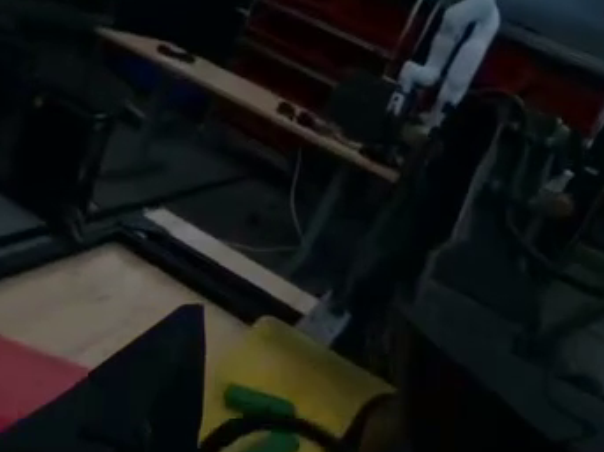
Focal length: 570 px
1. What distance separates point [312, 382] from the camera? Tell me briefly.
Point [312, 382] sits 65.4 cm from the camera.
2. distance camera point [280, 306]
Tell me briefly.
The range from the camera to point [280, 306] is 80.6 cm.
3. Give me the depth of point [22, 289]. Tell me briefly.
Point [22, 289] appears at a camera distance of 59.8 cm.
